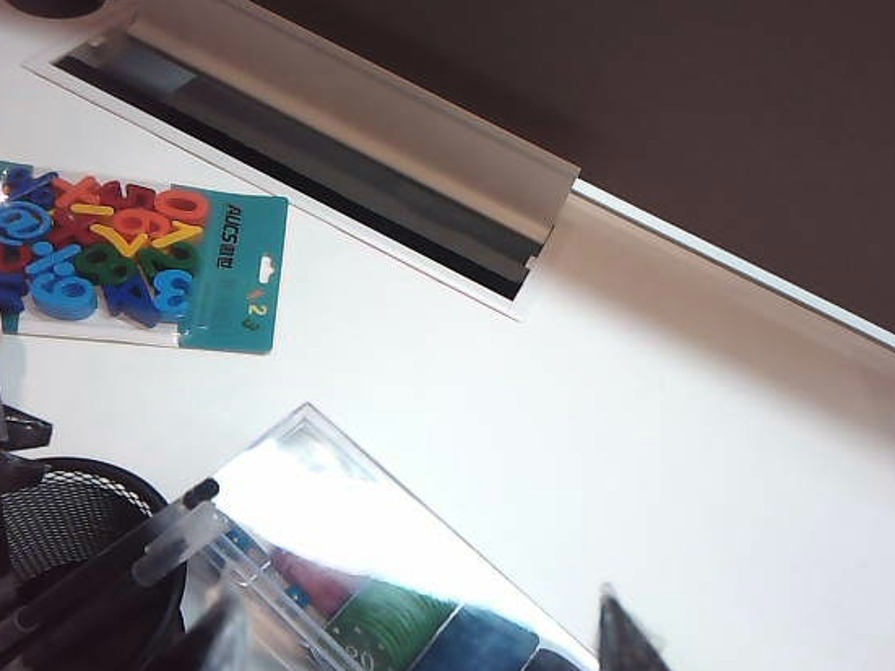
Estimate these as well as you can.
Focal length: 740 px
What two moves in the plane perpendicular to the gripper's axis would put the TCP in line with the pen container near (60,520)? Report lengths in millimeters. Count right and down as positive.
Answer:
(-157, 132)
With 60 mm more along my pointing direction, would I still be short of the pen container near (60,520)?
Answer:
yes
